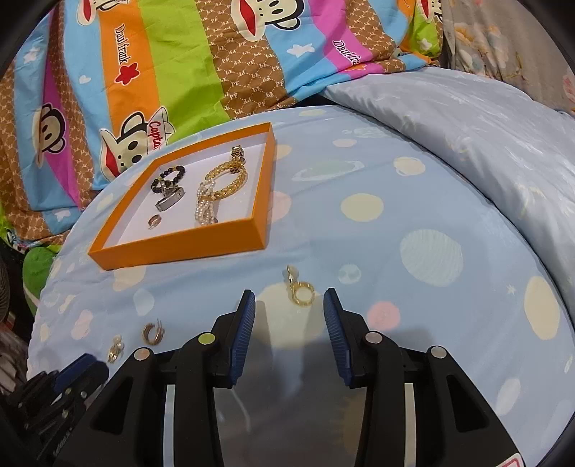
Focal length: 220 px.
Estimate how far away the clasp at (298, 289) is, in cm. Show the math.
Physical size: about 2.4 cm
Edges: (286, 277), (312, 303)
Size in pixels = sqrt((312 - 286)^2 + (303 - 277)^2) = 37 px
Depth = focal length * physical size / size in pixels = 220 * 2.4 / 37 = 14.3 cm
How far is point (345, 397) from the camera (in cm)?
9.2
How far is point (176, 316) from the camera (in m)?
0.142
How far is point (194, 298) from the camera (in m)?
0.150
